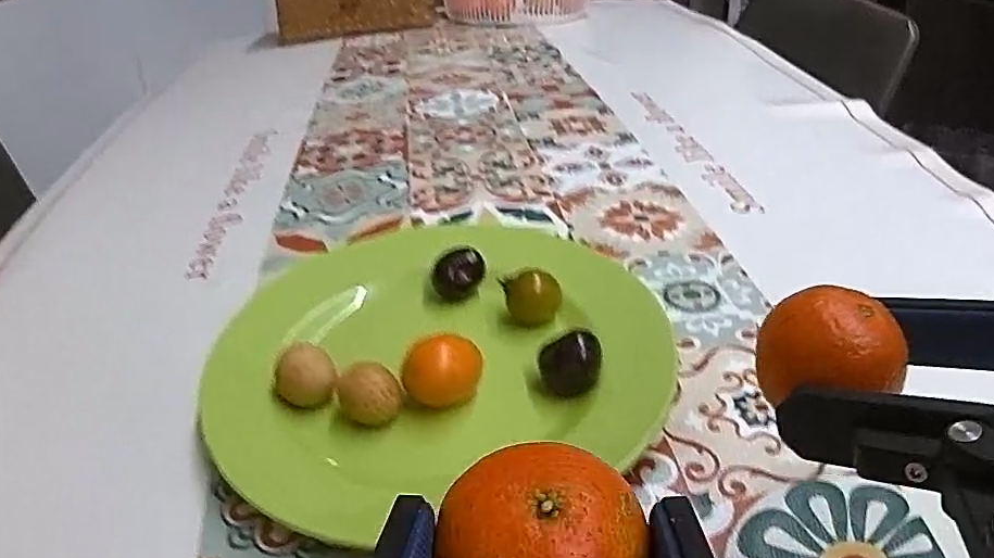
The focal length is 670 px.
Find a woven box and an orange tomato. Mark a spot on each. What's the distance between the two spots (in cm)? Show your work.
Woven box: at (376, 0), depth ≈ 92.7 cm
Orange tomato: at (442, 367), depth ≈ 28.0 cm
Gap in the image plane ≈ 58.9 cm
Depth gap = 92.7 - 28.0 = 64.7 cm
Total distance = sqrt(gap in the image plane^2 + depth gap^2) = sqrt(58.9^2 + 64.7^2) = 87.5 cm
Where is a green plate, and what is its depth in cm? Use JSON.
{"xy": [328, 476], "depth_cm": 25.5}
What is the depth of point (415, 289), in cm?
36.5
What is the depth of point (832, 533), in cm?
24.2
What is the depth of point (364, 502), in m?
0.24
